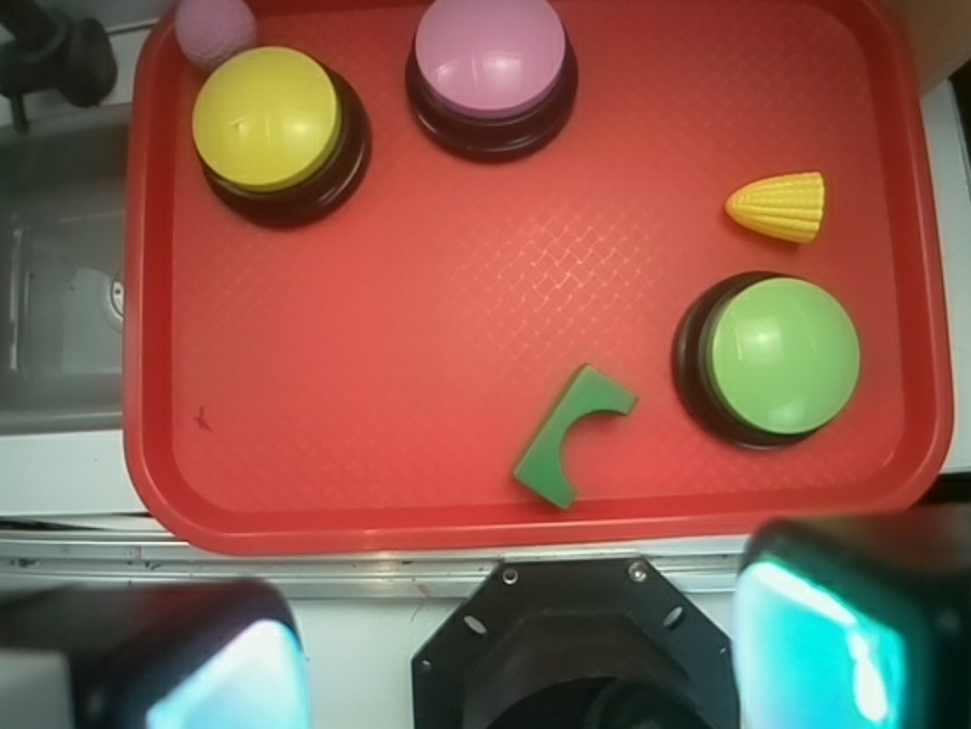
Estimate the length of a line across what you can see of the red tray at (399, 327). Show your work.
Real size ≈ 42.6 cm
Edge pixels: (126, 266), (938, 266)
Size in pixels = 938 - 126 = 812 px
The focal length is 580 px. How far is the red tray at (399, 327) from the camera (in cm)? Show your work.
Depth = focal length · real size / size in pixels = 580 · 42.6 / 812 = 30.4 cm
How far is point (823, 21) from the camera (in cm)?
31.5
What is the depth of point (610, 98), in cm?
30.9
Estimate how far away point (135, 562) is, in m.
0.301
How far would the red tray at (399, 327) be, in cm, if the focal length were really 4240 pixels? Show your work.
Depth = focal length · real size / size in pixels = 4240 · 42.6 / 812 = 222.4 cm
